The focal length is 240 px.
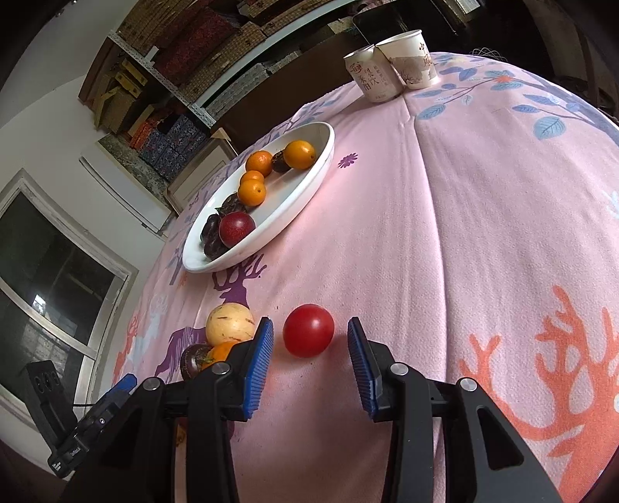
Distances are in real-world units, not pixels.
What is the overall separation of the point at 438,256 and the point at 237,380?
11.7cm

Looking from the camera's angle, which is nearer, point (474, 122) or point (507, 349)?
point (507, 349)

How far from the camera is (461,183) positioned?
5.20 inches

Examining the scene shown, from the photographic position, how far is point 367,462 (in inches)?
3.16

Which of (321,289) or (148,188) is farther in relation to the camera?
(148,188)

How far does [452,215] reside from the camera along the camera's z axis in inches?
5.00

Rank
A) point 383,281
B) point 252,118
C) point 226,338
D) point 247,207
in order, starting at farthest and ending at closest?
point 252,118
point 247,207
point 226,338
point 383,281

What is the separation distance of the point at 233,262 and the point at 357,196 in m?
0.128

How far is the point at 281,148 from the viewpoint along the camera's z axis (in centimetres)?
35.1

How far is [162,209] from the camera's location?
1389 mm

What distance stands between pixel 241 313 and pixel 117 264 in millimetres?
1466

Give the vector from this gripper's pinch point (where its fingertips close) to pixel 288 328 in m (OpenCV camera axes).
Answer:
(-0.013, -0.001, -0.002)

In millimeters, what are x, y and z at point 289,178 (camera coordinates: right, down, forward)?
(-28, -108, 288)

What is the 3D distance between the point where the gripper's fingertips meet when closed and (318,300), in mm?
33

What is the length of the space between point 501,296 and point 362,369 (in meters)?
0.075

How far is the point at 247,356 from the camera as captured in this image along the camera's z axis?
89mm

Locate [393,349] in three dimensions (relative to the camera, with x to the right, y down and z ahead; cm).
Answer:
(4.1, 4.3, 10.9)

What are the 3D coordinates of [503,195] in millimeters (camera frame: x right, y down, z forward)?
(117, -41, 106)

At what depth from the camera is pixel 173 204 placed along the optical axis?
1.381 metres

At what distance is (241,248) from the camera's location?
0.645 ft

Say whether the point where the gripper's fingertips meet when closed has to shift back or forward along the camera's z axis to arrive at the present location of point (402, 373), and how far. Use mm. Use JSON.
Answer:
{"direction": "back", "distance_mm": 57}

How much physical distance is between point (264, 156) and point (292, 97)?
88.4 cm

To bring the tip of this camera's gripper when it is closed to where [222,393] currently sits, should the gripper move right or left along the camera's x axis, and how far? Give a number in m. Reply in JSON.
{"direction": "left", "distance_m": 0.030}

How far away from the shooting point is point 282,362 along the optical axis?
5.83 inches

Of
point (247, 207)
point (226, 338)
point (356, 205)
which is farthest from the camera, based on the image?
point (247, 207)

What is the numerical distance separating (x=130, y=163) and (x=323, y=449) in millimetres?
1835

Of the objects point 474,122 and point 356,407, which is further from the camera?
point 474,122
